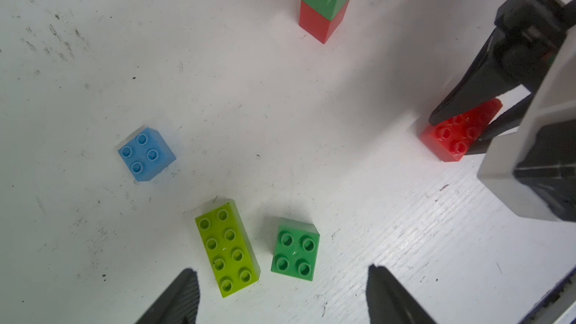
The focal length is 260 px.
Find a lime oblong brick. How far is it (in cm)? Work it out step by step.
Pixel: (227, 248)
Edge pixels: (207, 255), (249, 239)
Size in pixels = √((249 − 207)² + (255 − 239)²) = 45 px
True size ≈ 3.6 cm
Depth = focal length × true size / size in pixels = 260 × 3.6 / 45 = 20.8 cm
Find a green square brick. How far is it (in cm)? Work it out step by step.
Pixel: (295, 251)
Edge pixels: (275, 246), (317, 253)
Size in pixels = √((317 − 275)² + (253 − 246)²) = 43 px
True size ≈ 3.1 cm
Depth = focal length × true size / size in pixels = 260 × 3.1 / 43 = 18.7 cm
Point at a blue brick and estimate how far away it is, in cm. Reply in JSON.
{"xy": [145, 153], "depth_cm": 22.0}
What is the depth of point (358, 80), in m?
0.248
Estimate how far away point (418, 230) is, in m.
0.229
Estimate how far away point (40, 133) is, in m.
0.243
